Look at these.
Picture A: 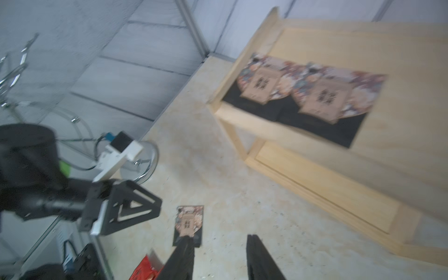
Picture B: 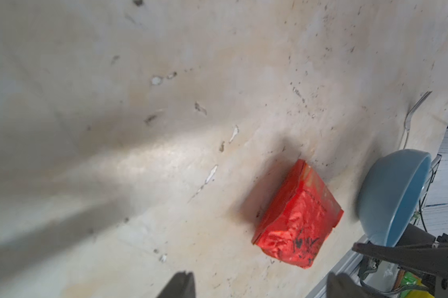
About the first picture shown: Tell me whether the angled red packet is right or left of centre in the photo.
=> Left.
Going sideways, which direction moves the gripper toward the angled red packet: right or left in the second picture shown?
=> Right.
